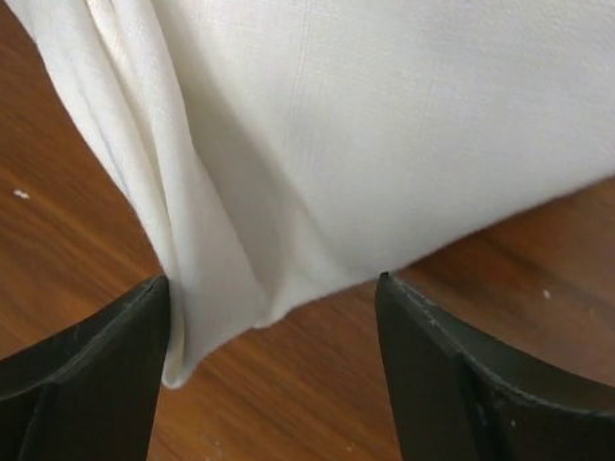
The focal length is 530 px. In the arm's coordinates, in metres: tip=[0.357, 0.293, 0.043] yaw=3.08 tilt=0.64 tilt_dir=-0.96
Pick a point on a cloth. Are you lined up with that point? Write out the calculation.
Cloth: at (321, 86)
Going straight down, the gripper lands at: (296, 262)
Gap right in the image ≈ 0.006 m
Gap up in the image ≈ 0.052 m
Image right, in the arm's axes = (cos(yaw), sin(yaw)) = (cos(3.08), sin(3.08)) = (-0.998, 0.062)
Image up, in the arm's axes = (-sin(yaw), cos(yaw)) = (-0.062, -0.998)
Move = gap right × image right + gap up × image up = 0.006 × (-0.998, 0.062) + 0.052 × (-0.062, -0.998) = (-0.009, -0.052) m
Target = tip + move = (0.357, 0.293) + (-0.009, -0.052) = (0.348, 0.241) m
Distance to move = √((-0.009)² + (-0.052)²) = 0.053 m
Lined up (within 0.02 m)? 0.053 ≥ 0.02, so no
